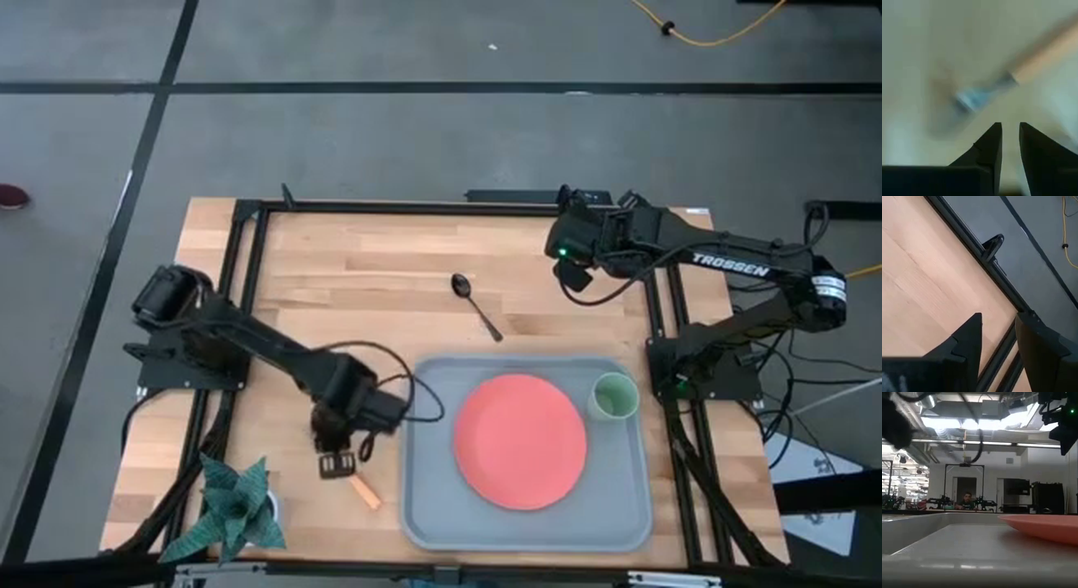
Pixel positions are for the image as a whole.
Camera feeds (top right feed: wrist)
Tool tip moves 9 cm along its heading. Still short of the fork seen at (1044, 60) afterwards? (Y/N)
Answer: N
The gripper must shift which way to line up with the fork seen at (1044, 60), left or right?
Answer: right
